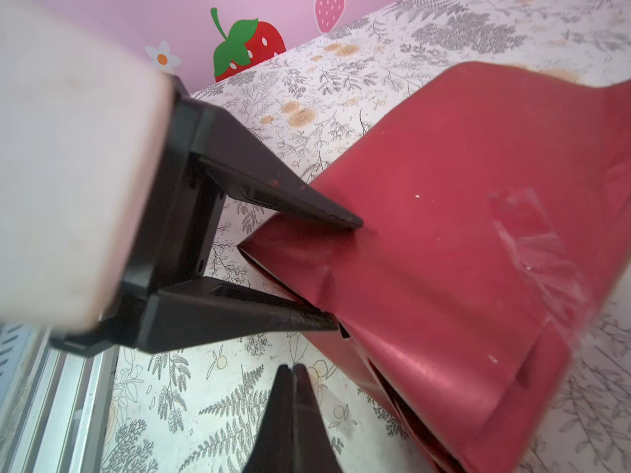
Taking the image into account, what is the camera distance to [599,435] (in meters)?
0.138

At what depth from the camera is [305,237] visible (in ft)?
0.454

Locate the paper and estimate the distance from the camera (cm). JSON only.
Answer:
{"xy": [471, 184], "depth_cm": 13.3}

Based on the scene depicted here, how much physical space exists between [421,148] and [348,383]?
0.451 ft

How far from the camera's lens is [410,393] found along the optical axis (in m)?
0.087

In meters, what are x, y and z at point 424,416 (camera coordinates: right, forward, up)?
(0.032, 0.085, -0.051)

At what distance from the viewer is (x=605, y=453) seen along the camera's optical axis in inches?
5.30

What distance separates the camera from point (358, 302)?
0.106 m

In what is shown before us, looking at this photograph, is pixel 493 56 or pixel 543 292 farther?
pixel 493 56

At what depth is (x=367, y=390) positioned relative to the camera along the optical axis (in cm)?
15.7

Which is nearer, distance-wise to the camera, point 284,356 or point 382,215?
point 382,215

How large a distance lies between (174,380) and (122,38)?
0.582m

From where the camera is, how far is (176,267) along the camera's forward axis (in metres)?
0.108

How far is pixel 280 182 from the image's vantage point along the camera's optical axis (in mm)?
106

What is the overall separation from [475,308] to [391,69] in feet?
1.224

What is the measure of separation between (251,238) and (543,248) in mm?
127

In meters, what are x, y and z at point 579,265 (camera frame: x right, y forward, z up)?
(0.093, 0.104, -0.010)

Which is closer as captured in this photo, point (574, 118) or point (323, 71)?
point (574, 118)
